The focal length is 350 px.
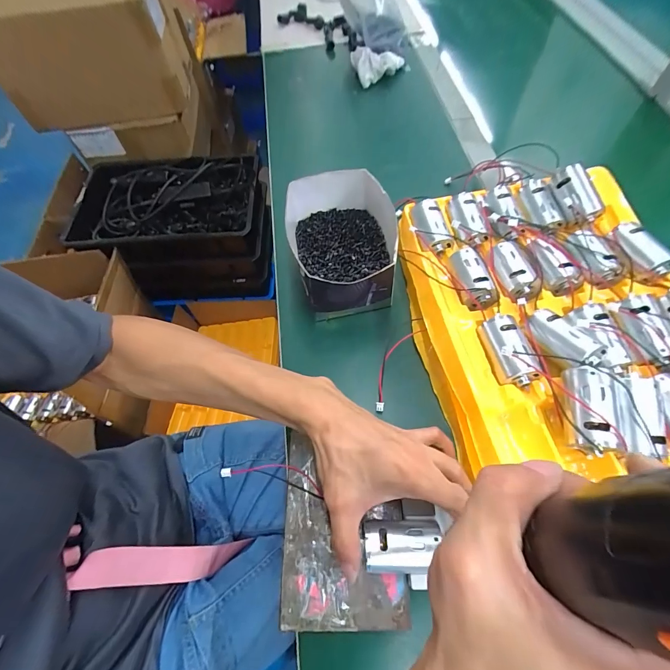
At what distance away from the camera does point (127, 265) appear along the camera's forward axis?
31.50 inches

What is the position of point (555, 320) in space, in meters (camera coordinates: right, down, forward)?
(0.190, -0.012, 0.301)

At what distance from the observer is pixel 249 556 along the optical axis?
39.6 cm

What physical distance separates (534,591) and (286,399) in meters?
0.201

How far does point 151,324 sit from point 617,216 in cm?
49.1

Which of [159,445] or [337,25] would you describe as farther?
[337,25]

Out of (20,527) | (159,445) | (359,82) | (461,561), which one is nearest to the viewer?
(461,561)

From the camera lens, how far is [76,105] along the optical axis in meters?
0.743

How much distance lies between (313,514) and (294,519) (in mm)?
17

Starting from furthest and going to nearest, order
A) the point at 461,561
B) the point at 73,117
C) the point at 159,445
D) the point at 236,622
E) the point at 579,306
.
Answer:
1. the point at 73,117
2. the point at 159,445
3. the point at 236,622
4. the point at 579,306
5. the point at 461,561

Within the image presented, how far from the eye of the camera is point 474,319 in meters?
0.330

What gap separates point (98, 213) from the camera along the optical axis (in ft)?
2.588

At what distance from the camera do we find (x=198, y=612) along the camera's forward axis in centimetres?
34.1

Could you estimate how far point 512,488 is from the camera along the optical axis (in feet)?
0.390

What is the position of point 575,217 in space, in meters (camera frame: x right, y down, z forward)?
(0.254, -0.124, 0.369)

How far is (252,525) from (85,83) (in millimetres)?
900

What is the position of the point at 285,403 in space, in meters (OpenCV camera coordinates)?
(-0.040, 0.055, 0.277)

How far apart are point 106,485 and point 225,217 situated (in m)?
0.584

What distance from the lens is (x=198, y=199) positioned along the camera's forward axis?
31.05 inches

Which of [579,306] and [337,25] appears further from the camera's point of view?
[337,25]

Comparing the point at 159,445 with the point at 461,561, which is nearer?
the point at 461,561

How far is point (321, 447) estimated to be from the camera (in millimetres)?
264

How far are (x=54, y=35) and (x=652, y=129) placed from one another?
1123 millimetres
